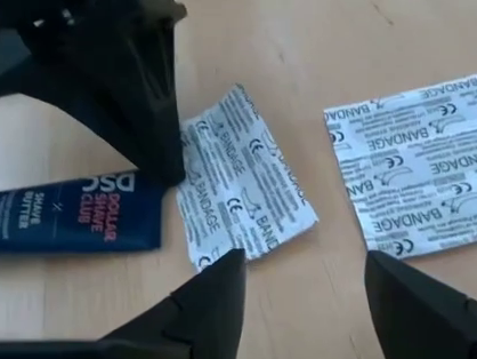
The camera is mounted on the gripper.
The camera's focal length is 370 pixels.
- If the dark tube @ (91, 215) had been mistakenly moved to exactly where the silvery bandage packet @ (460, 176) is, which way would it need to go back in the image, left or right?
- Left.
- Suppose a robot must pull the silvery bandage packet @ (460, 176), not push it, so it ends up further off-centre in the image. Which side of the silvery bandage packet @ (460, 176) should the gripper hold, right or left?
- Right.
